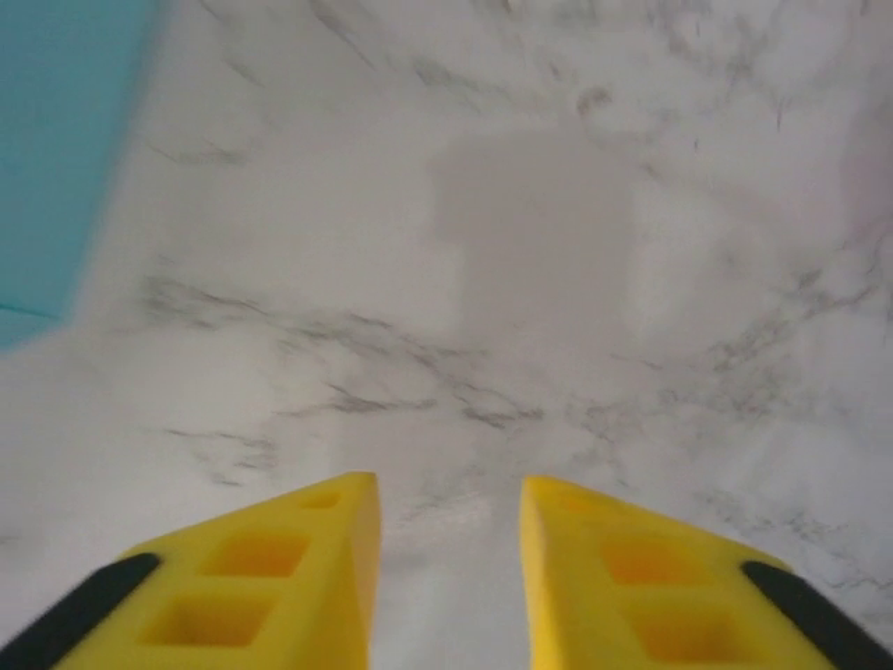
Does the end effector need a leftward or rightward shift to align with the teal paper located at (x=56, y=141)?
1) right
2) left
2) left
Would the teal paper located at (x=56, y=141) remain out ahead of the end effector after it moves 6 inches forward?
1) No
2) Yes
1) No
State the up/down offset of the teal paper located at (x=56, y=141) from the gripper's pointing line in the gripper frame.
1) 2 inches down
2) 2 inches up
2) 2 inches up
